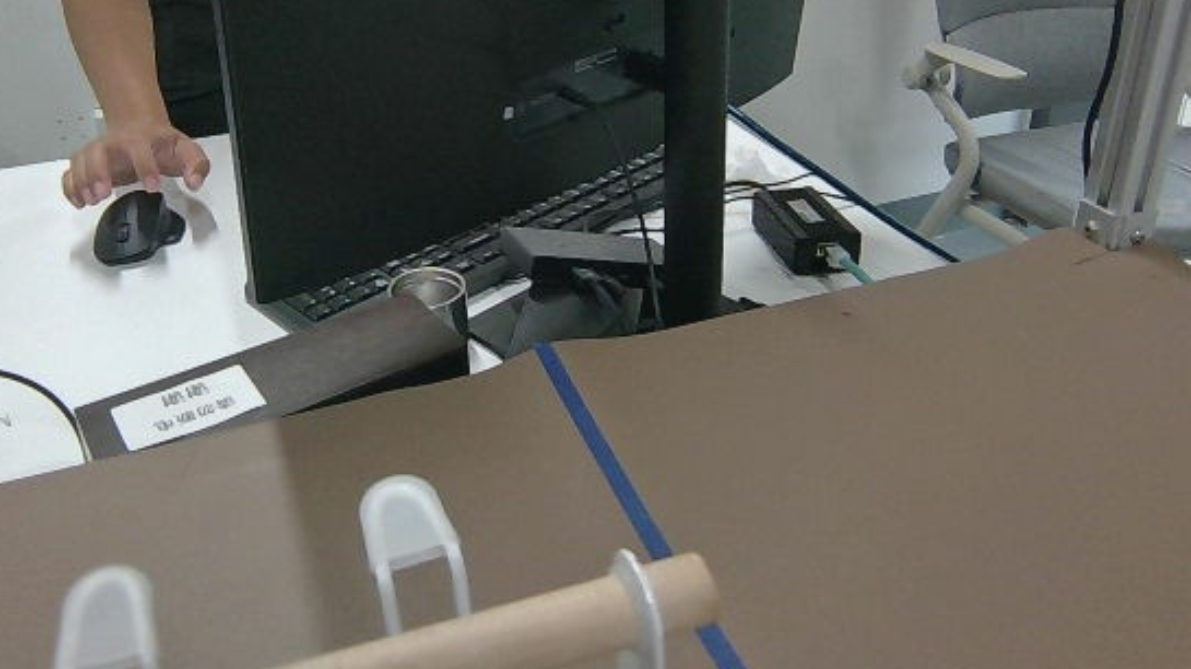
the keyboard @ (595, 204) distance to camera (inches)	35.5
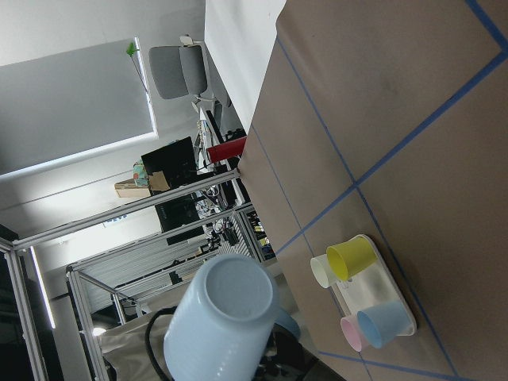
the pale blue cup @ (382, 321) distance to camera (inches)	28.2
